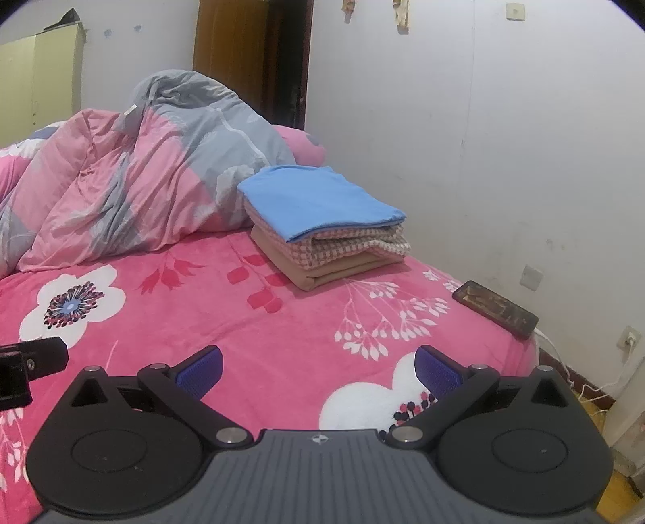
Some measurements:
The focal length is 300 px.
the spot at pixel (443, 154) depth value:
1.149m
the spot at pixel (240, 259) depth value:
0.594m
the spot at pixel (216, 417) depth value:
0.060m
the spot at pixel (306, 18) depth value:
1.580m
the spot at pixel (436, 188) depth value:
1.222m
the spot at pixel (462, 69) depth value:
0.934m
d(the spot at pixel (95, 167), the spot at pixel (240, 259)):
0.495m
est. distance the spot at pixel (462, 69) to the spot at pixel (443, 154):
0.397m
